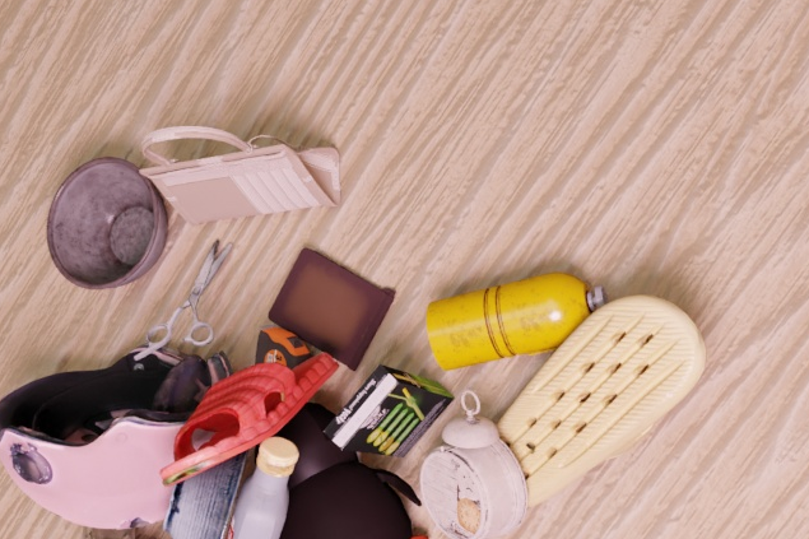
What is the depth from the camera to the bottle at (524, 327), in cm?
110.3
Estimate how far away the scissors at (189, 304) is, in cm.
123.4
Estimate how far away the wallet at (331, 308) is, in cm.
121.2
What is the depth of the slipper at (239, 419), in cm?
107.4
